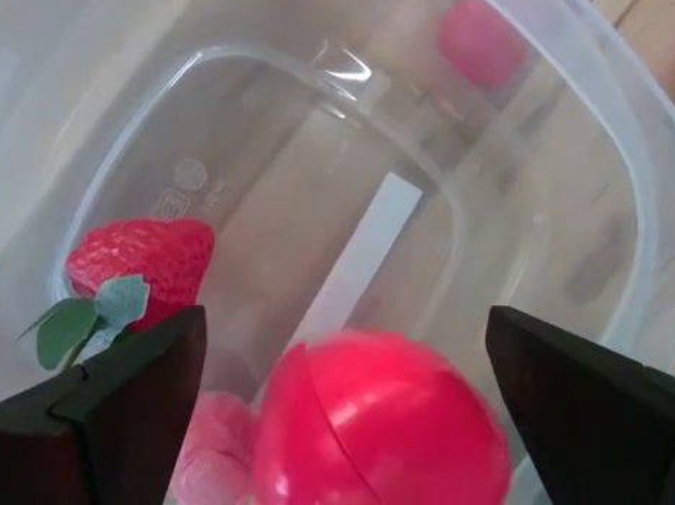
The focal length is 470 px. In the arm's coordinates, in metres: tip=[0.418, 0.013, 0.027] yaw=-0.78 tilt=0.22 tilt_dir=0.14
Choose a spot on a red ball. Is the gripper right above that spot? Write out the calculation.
Red ball: at (377, 417)
Spot straight below the gripper: (358, 330)
Offset right in the image ~ 0.000 m
Offset up in the image ~ -0.010 m
Image right, in the arm's axes = (cos(yaw), sin(yaw)) = (cos(-0.78), sin(-0.78)) = (0.711, -0.703)
Image up, in the arm's axes = (-sin(yaw), cos(yaw)) = (0.703, 0.711)
Move = offset right * image right + offset up * image up = 0.000 * (0.711, -0.703) + (-0.010) * (0.703, 0.711) = (-0.007, -0.007) m
Target = tip + move = (0.418, 0.013) + (-0.007, -0.007) = (0.411, 0.006) m
Length of the move = sqrt((-0.007)**2 + (-0.007)**2) = 0.010 m
Lined up (within 0.02 m)? 0.010 < 0.02, so yes
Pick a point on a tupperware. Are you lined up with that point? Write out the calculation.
Tupperware: at (572, 156)
Spot straight below the gripper: (358, 330)
Offset right in the image ~ 0.079 m
Offset up in the image ~ 0.041 m
Image right, in the arm's axes = (cos(yaw), sin(yaw)) = (cos(-0.78), sin(-0.78)) = (0.711, -0.703)
Image up, in the arm's axes = (-sin(yaw), cos(yaw)) = (0.703, 0.711)
Move = offset right * image right + offset up * image up = 0.079 * (0.711, -0.703) + 0.041 * (0.703, 0.711) = (0.085, -0.026) m
Target = tip + move = (0.418, 0.013) + (0.085, -0.026) = (0.503, -0.013) m
Length of the move = sqrt(0.085**2 + (-0.026)**2) = 0.089 m
Lined up (within 0.02 m)? 0.089 >= 0.02, so no
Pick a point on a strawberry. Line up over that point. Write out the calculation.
Strawberry: at (145, 266)
Spot straight below the gripper: (358, 330)
Offset right in the image ~ -0.048 m
Offset up in the image ~ 0.016 m
Image right, in the arm's axes = (cos(yaw), sin(yaw)) = (cos(-0.78), sin(-0.78)) = (0.711, -0.703)
Image up, in the arm's axes = (-sin(yaw), cos(yaw)) = (0.703, 0.711)
Move = offset right * image right + offset up * image up = -0.048 * (0.711, -0.703) + 0.016 * (0.703, 0.711) = (-0.023, 0.045) m
Target = tip + move = (0.418, 0.013) + (-0.023, 0.045) = (0.395, 0.058) m
Length of the move = sqrt((-0.023)**2 + 0.045**2) = 0.051 m
Lined up before the move (within 0.02 m)? 0.051 >= 0.02, so no
